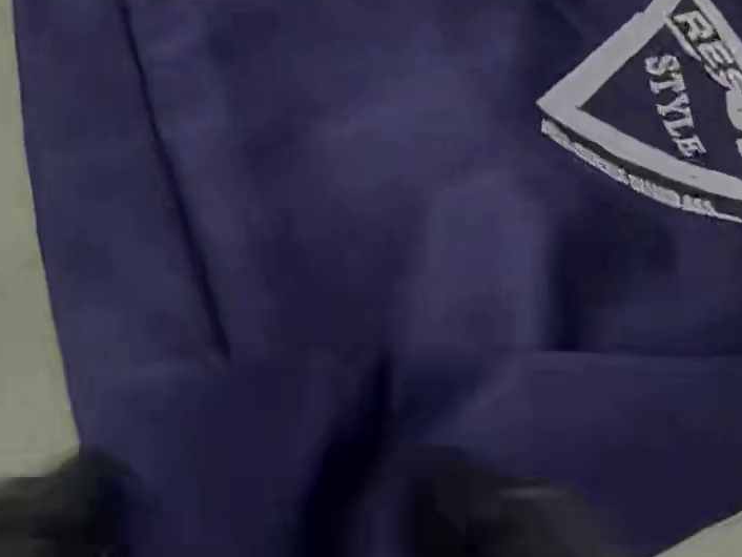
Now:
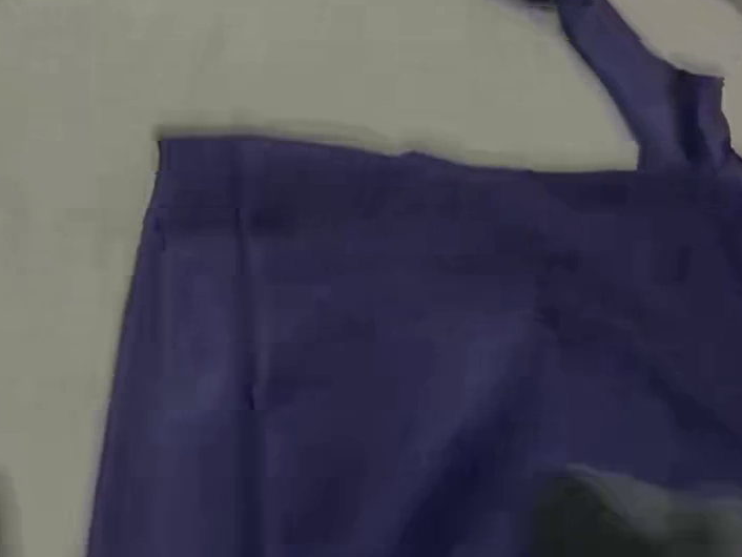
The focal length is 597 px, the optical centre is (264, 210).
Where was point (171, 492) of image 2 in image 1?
[143, 86]
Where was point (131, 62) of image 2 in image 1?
out of view
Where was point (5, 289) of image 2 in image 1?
out of view
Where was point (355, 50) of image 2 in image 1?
out of view
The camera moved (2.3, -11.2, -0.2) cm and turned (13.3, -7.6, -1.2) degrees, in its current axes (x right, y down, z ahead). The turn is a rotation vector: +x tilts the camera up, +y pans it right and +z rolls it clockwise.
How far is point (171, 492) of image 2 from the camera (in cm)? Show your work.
In image 1: (143, 86)
Lens distortion: too large to triangulate
Estimated depth ≈ 22.9 cm
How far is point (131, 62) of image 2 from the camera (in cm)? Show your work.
In image 1: out of view, so can't triangulate
Estimated depth ≈ 47.2 cm
